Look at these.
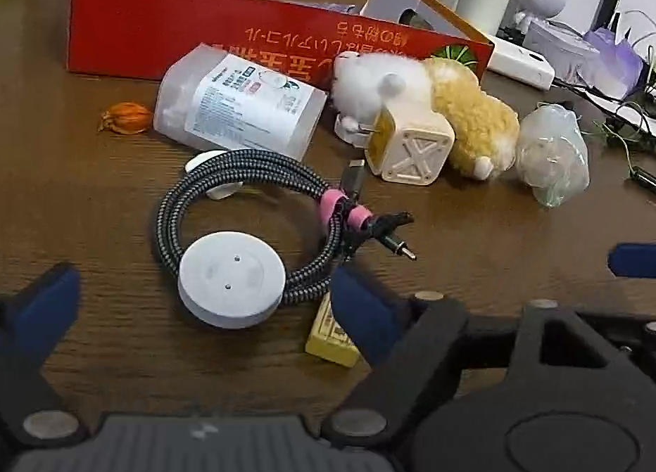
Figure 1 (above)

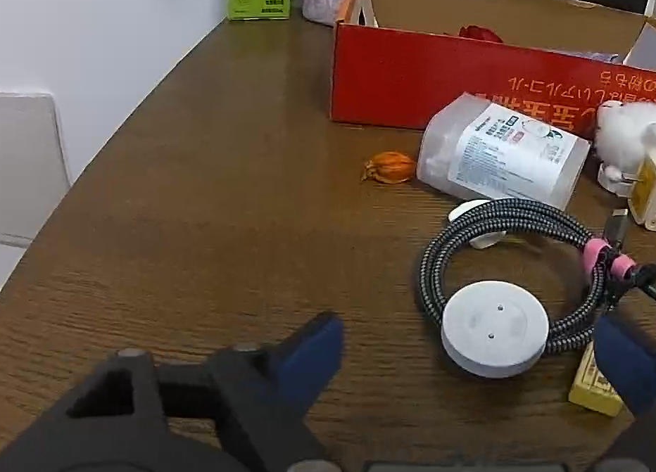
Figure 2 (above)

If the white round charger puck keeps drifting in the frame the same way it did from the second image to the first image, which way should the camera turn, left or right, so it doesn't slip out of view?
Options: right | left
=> left
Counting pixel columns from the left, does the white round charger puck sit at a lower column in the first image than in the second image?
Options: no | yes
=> yes
